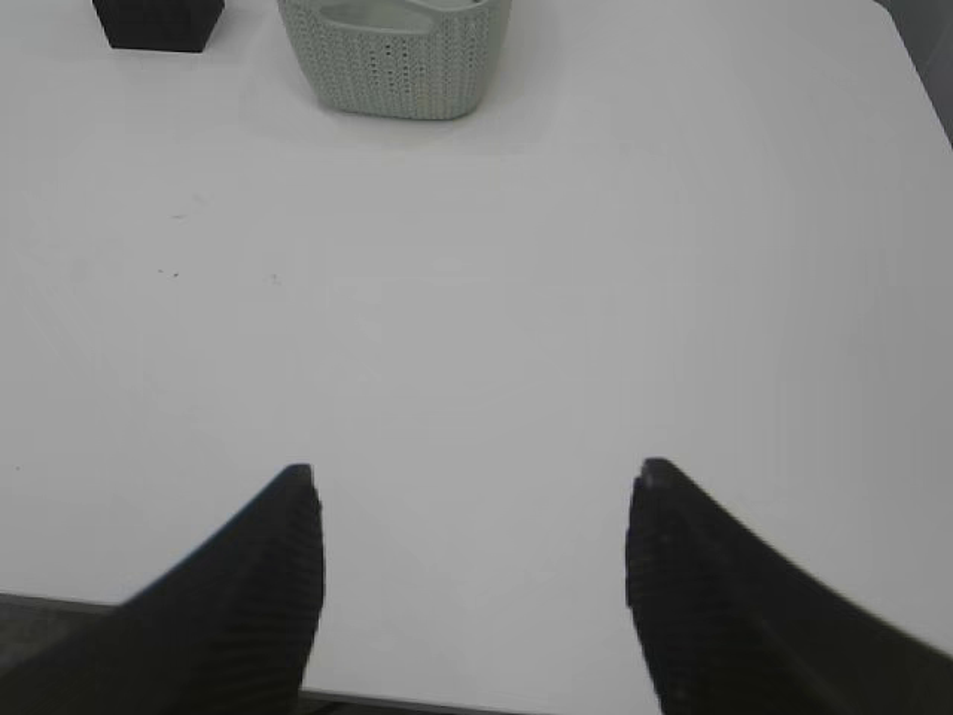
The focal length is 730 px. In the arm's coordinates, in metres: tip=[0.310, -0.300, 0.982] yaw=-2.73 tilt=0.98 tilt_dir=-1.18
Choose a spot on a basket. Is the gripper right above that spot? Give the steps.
Basket: at (395, 60)
Spot straight below the gripper: (446, 666)
Error right in the image ≈ -0.036 m
Error up in the image ≈ 0.354 m
Image right, in the arm's axes = (cos(yaw), sin(yaw)) = (cos(-2.73), sin(-2.73)) = (-0.916, -0.400)
Image up, in the arm's axes = (-sin(yaw), cos(yaw)) = (0.400, -0.916)
Move = error right × image right + error up × image up = -0.036 × (-0.916, -0.400) + 0.354 × (0.400, -0.916) = (0.175, -0.310) m
Goal = tip + move = (0.310, -0.300) + (0.175, -0.310) = (0.485, -0.610) m
Distance to move = √(0.175² + (-0.310)²) = 0.356 m
Lined up (within 0.02 m)? 0.356 ≥ 0.02, so no
